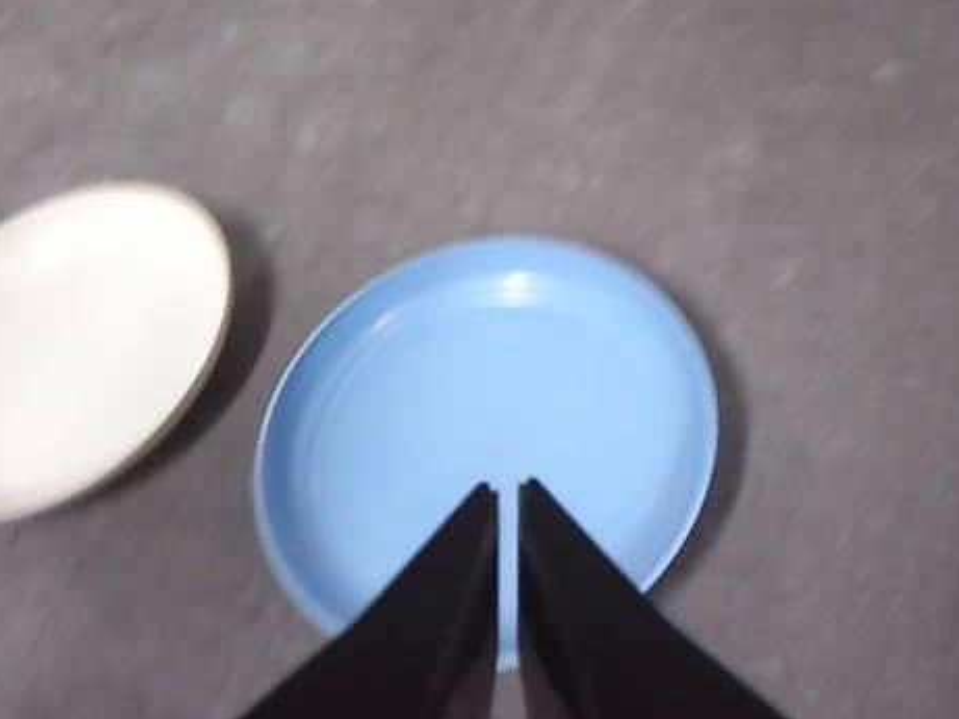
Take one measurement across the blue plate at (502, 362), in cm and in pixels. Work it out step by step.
Real size ≈ 19.5 cm
Opposite edges: (271, 402), (706, 488)
Size in the image = sqrt((706 - 271)^2 + (488 - 402)^2) = 443 px
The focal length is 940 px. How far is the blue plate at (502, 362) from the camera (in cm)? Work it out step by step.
Depth = focal length * real size / size in the image = 940 * 19.5 / 443 = 41.4 cm
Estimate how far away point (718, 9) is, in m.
0.544
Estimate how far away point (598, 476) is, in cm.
39.2
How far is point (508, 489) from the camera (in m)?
0.398
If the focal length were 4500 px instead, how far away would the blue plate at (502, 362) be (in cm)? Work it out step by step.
Depth = focal length * real size / size in the image = 4500 * 19.5 / 443 = 198.1 cm
